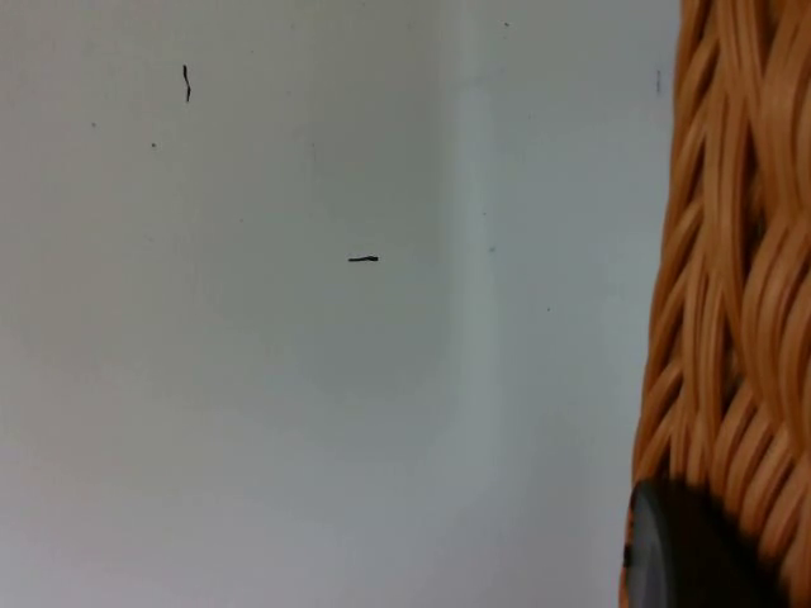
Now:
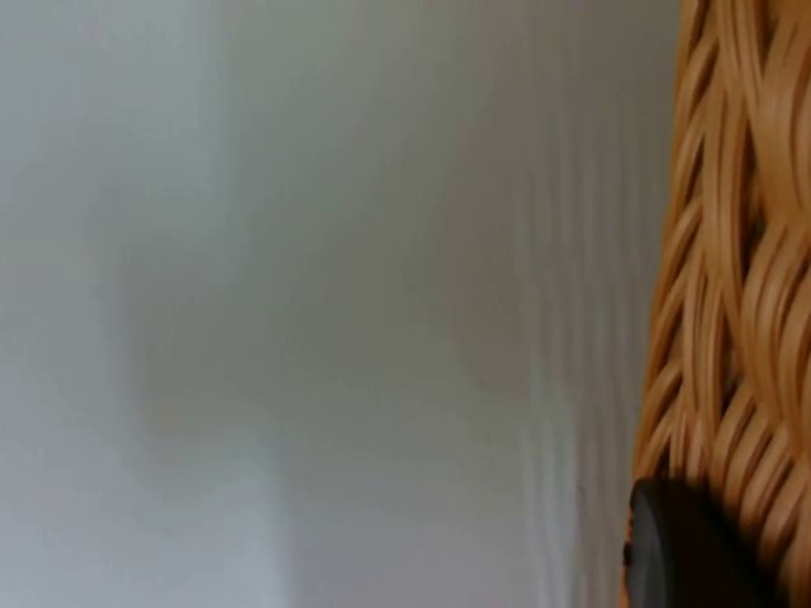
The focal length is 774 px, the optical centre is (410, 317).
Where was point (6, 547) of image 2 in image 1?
out of view
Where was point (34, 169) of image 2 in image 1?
out of view
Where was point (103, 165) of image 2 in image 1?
out of view
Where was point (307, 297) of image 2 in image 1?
out of view
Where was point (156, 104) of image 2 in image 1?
out of view
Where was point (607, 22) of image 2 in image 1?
out of view
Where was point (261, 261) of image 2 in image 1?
out of view
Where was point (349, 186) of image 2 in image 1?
out of view
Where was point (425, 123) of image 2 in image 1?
out of view
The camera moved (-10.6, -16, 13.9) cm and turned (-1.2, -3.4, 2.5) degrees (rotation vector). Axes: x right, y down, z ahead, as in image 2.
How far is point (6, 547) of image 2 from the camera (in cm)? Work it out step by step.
In image 1: out of view, so can't triangulate
Estimated depth ≈ 12.8 cm
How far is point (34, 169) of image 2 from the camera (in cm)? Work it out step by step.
In image 1: out of view, so can't triangulate
Estimated depth ≈ 12.1 cm
